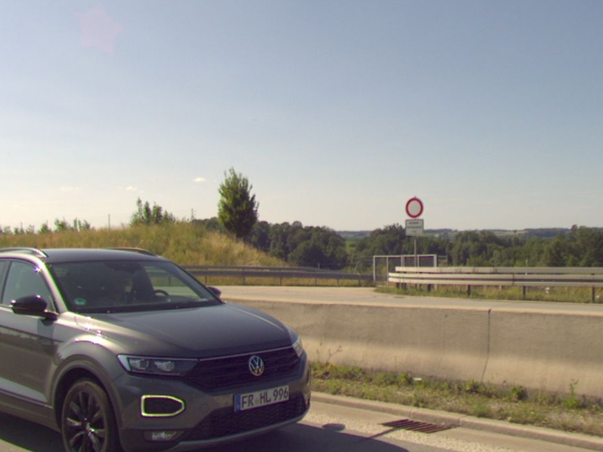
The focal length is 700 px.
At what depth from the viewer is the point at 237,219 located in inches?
1774

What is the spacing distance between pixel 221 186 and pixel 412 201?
22780 mm

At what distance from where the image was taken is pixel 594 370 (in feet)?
20.9

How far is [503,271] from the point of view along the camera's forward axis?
66.2 feet

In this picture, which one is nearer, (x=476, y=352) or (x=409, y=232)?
(x=476, y=352)

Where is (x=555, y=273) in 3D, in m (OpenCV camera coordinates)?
(7.03, 1.28, 19.10)

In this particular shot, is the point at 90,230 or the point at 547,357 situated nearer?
the point at 547,357

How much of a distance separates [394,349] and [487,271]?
13.4 m

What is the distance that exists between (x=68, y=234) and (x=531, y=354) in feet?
201

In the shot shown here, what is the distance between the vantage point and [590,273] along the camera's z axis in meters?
18.4

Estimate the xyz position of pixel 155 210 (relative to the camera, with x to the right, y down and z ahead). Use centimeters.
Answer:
(-1099, -109, 5347)

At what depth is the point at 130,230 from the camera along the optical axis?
53.8 meters

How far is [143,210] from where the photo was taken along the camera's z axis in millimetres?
53882

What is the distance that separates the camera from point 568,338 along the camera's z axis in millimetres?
6607

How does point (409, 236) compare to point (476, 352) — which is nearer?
point (476, 352)

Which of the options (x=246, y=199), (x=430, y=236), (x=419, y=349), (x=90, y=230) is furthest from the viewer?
(x=90, y=230)

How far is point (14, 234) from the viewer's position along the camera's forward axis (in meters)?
70.4

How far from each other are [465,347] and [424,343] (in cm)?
49

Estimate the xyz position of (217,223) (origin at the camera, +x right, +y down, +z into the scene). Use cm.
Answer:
(-543, -14, 4584)

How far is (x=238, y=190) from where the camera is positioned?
46172mm

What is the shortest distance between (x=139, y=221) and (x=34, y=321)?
47.5 metres

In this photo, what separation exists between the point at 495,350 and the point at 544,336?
525mm

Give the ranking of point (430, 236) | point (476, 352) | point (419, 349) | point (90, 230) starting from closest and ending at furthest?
point (476, 352), point (419, 349), point (430, 236), point (90, 230)
